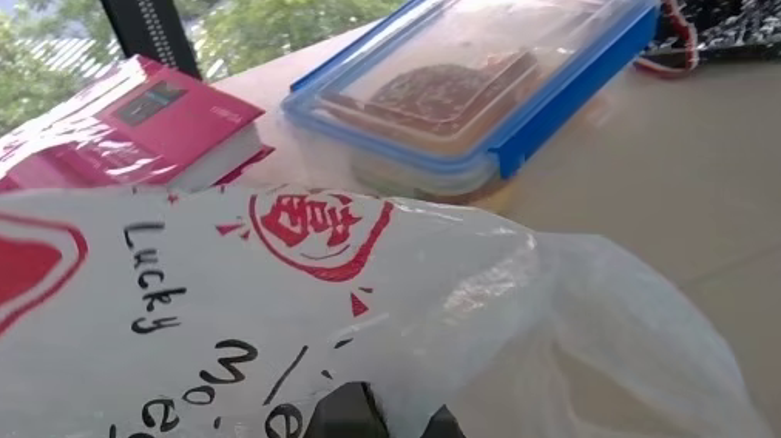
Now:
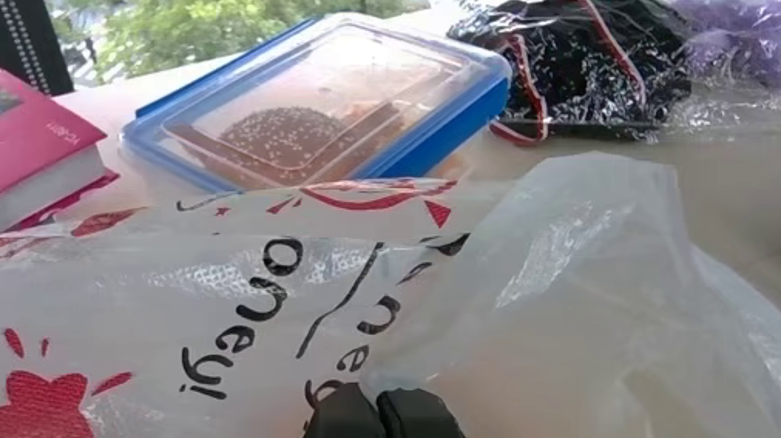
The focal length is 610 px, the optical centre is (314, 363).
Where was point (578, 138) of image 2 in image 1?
[733, 61]
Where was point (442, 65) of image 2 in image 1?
[583, 4]
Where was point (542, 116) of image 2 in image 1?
[691, 44]
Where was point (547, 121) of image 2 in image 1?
[697, 48]
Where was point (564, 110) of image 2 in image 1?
[717, 33]
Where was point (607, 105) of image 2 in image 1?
[768, 21]
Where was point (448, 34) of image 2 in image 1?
out of view
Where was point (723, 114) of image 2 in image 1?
out of view
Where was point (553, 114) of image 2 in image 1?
[704, 40]
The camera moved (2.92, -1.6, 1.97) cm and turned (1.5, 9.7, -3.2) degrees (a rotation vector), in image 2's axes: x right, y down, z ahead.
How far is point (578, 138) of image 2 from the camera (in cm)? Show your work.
In image 1: (733, 61)
Lens distortion: too large to triangulate
Depth ~ 37.7 cm
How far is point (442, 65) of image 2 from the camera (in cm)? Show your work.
In image 1: (583, 4)
Lens distortion: too large to triangulate
Depth ~ 32.7 cm
